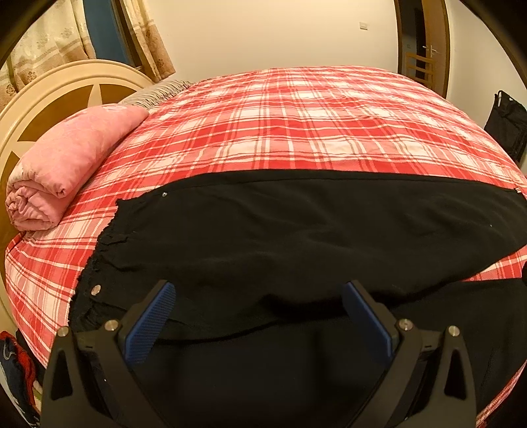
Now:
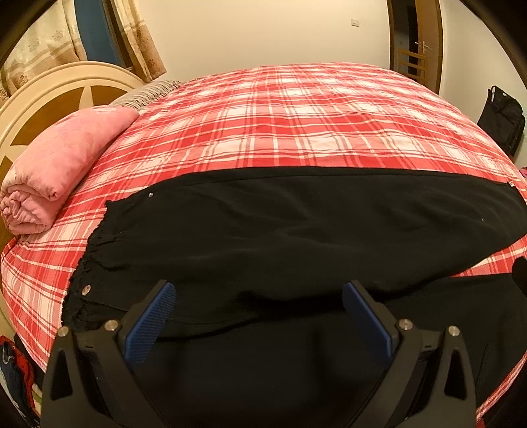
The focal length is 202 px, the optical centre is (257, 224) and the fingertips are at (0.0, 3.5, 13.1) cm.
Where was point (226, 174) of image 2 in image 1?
[242, 175]
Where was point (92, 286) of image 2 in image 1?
[103, 286]
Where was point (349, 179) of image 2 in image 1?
[364, 184]
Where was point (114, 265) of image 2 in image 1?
[126, 266]
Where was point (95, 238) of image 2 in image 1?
[105, 237]
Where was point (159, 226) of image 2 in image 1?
[177, 226]
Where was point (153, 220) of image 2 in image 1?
[170, 220]
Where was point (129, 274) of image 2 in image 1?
[142, 275]
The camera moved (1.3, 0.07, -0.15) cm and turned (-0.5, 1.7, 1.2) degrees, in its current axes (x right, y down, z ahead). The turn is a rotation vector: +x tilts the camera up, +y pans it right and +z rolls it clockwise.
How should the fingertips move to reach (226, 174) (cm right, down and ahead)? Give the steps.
In image 1: (242, 175)
Lens distortion: small
With the camera's turn undone = (242, 175) rotated by (0.5, -1.7, -1.2) degrees = (235, 173)
Parallax in x = 235 - 226 = 9 px, too small to triangulate
Depth by eye ~ 26.7 cm
Right of the camera ~ -4.2 cm
Down from the camera ~ -6.8 cm
From the fingertips = (right, down, depth) - fingertips = (-4.2, -6.8, 26.7) - (0.0, 3.5, 13.1) = (-4.2, -10.3, 13.6) cm
Between the fingers? no
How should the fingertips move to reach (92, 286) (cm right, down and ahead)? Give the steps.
In image 1: (103, 286)
Lens distortion: too large to triangulate
Depth by eye ~ 16.9 cm
Right of the camera ~ -19.3 cm
Down from the camera ~ 7.3 cm
From the fingertips = (right, down, depth) - fingertips = (-19.3, 7.3, 16.9) - (0.0, 3.5, 13.1) = (-19.3, 3.8, 3.8) cm
Between the fingers? no
